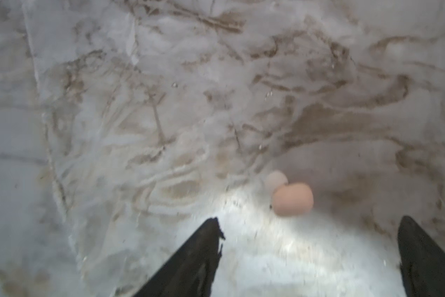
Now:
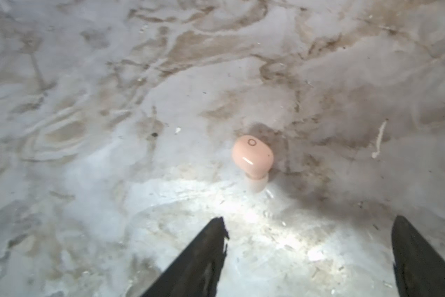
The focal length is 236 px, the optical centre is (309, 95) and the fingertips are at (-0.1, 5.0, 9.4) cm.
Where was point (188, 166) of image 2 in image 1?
[307, 247]
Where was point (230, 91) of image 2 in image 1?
[359, 173]
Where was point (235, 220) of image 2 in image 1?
out of view
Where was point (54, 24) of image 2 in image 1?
[178, 80]
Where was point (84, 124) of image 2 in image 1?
[199, 184]
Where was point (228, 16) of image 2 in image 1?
[361, 92]
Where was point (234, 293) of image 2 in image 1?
out of view
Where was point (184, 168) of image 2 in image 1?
[302, 248]
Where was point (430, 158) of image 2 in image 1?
out of view
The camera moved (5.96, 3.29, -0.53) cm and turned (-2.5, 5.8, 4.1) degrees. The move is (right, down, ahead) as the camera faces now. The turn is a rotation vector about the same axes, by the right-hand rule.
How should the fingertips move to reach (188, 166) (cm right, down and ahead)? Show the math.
Match in image 1: (307, 247)
Lens distortion: small
Without the rotation = (307, 247) rotated by (2.5, -5.8, -4.1) degrees = (294, 234)
Shift in x = 294 - 188 = 106 px
Pixels from centre = 294 - 309 = -15 px
Depth = (focal length * move right - pixels from centre * move ahead) / shift = (236 * 5.96 - (-15) * (-0.53)) / 106 = (1406.56 - 7.95) / 106 = 1398.61 / 106 = 13.2 cm
Right of the camera ≈ -6.8 cm
Down from the camera ≈ 3.7 cm
From the fingertips = (right, down, depth) - fingertips = (-6.8, 3.7, 13.2) - (-0.1, 5.0, 9.4) = (-6.7, -1.3, 3.8) cm
Would the fingertips close on that exact spot? no
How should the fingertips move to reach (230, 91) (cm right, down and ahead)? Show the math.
Match in image 1: (359, 173)
Lens distortion: small
Without the rotation = (359, 173) rotated by (2.5, -5.8, -4.1) degrees = (339, 158)
Shift in x = 339 - 230 = 109 px
Pixels from centre = 339 - 309 = 30 px
Depth = (focal length * move right - pixels from centre * move ahead) / shift = (236 * 5.96 - 30 * (-0.53)) / 109 = (1406.56 - (-15.9)) / 109 = 1422.46 / 109 = 13.1 cm
Right of the camera = (x - centre x) * depth / focal length = (230 - 309) * 13.1 / 236 = -4.4 cm
Down from the camera = (y - centre y) * depth / focal length = (91 - 95) * 13.1 / 236 = -0.2 cm
From the fingertips = (right, down, depth) - fingertips = (-4.4, -0.2, 13.1) - (-0.1, 5.0, 9.4) = (-4.3, -5.2, 3.7) cm
Would the fingertips close on that exact spot? no
